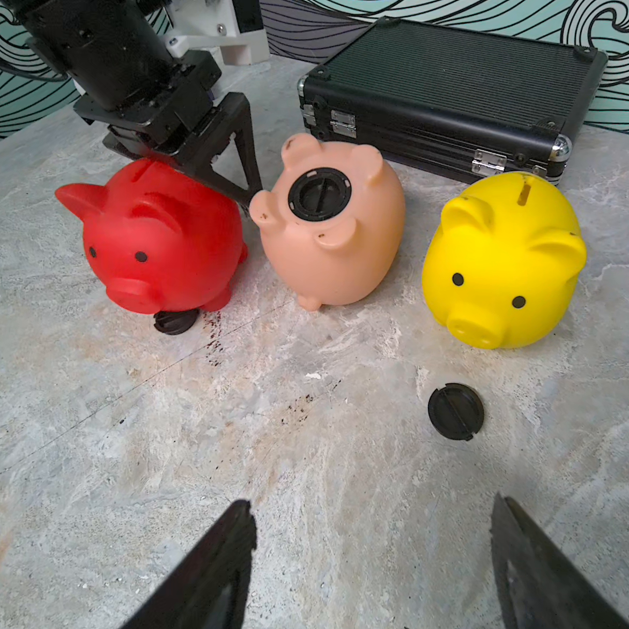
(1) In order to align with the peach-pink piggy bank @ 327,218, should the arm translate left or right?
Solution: left
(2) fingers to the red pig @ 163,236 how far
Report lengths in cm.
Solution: approx. 23.0 cm
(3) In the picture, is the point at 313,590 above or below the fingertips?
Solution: below
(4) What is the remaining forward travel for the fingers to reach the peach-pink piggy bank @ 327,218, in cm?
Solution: approx. 17.6 cm
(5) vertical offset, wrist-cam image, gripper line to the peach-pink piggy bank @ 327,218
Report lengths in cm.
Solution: up 3.3 cm
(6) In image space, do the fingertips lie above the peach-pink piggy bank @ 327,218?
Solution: no
